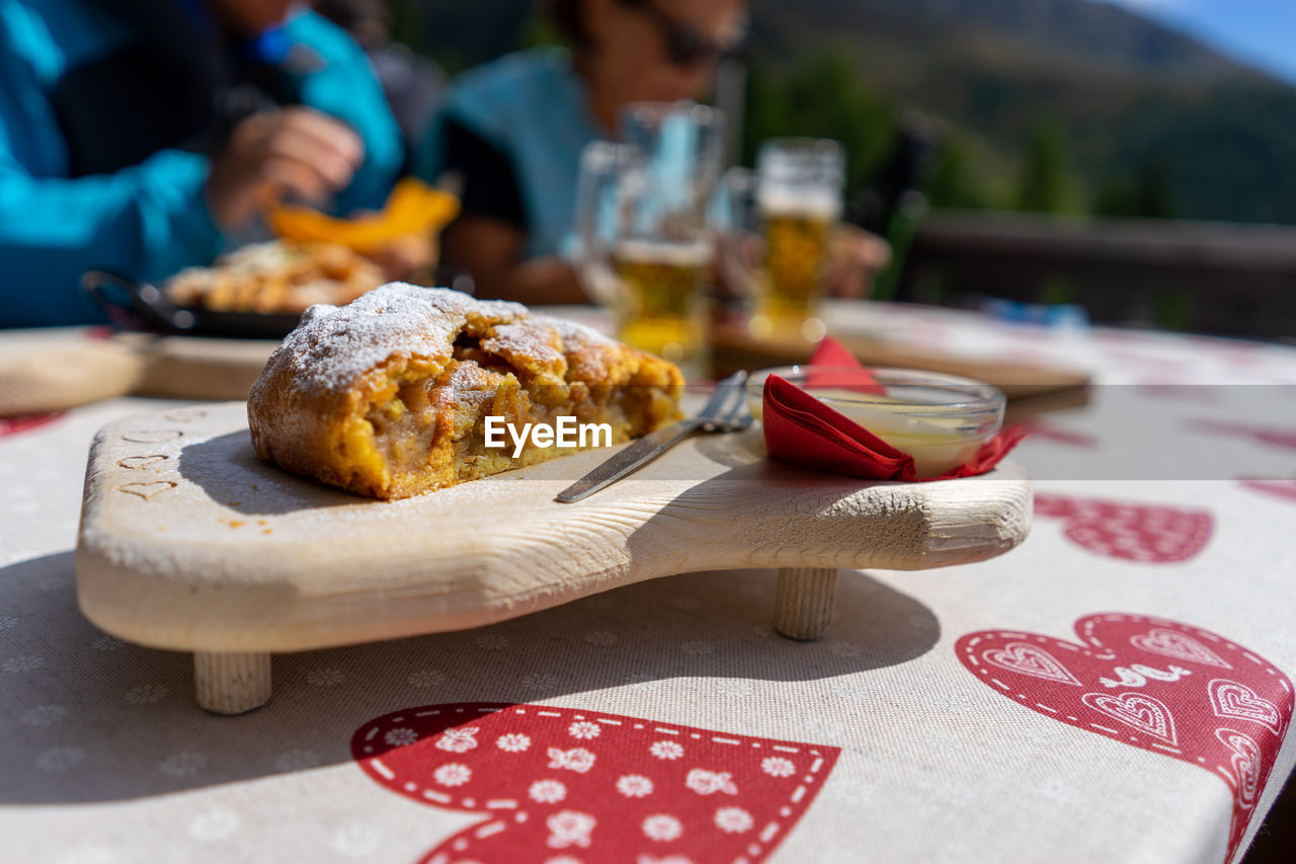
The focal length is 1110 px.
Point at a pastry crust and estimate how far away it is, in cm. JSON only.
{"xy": [442, 388], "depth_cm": 34.8}
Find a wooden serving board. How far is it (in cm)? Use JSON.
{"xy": [472, 539], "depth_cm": 29.2}
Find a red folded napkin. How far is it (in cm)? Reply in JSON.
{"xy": [842, 435], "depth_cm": 35.5}
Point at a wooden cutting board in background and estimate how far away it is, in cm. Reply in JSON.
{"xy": [896, 355], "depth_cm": 67.9}
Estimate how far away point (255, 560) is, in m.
0.275
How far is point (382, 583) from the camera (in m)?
0.282
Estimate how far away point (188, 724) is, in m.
0.293
